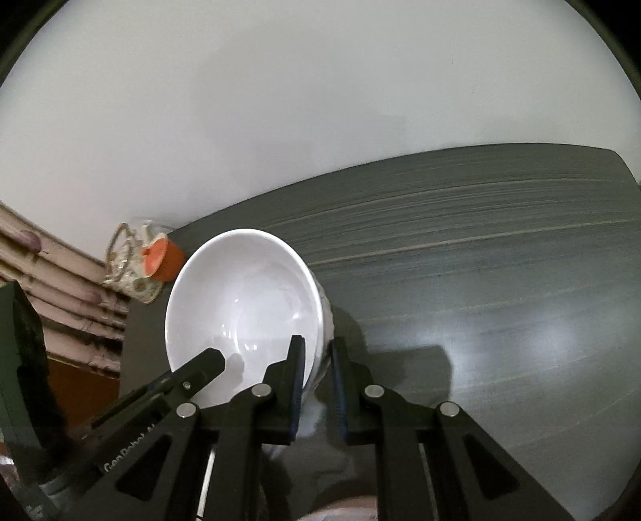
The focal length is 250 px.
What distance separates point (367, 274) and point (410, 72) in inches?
10.56

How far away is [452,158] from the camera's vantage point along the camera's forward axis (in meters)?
0.294

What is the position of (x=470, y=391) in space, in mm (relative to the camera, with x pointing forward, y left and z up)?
(191, -146, -116)

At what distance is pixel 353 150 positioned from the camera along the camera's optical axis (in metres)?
0.352

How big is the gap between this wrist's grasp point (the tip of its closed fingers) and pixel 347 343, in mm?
143

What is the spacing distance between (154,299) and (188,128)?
1.216 ft

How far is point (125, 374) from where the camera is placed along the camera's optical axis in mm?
434

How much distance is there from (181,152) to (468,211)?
0.439 meters

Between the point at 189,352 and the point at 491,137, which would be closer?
the point at 189,352

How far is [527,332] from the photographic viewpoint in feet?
0.602

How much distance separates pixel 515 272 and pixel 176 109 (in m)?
0.485

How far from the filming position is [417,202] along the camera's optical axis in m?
0.293

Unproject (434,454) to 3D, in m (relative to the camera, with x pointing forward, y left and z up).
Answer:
(0.056, -0.035, -0.057)

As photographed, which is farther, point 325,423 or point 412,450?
point 325,423

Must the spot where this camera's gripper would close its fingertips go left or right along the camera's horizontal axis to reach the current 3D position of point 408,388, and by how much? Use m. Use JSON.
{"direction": "right", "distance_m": 0.087}

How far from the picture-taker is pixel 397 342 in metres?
0.243

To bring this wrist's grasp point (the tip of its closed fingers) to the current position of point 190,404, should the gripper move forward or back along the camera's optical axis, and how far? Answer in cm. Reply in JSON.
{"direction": "back", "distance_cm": 6.3}

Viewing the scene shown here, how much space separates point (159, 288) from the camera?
0.458 m

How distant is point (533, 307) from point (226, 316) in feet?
0.978

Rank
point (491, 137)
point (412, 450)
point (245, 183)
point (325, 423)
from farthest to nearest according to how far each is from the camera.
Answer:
point (245, 183) → point (491, 137) → point (325, 423) → point (412, 450)

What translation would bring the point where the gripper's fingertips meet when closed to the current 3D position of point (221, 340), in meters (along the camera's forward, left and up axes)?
(0.050, 0.079, -0.017)

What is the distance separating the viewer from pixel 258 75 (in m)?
0.233

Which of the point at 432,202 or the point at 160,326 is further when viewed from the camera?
the point at 160,326

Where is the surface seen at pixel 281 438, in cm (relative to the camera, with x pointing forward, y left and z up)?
(6.4, 1.2, -5.1)

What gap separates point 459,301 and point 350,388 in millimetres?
200

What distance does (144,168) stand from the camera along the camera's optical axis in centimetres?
34.7

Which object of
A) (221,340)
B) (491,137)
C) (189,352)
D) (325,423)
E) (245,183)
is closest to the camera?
(189,352)
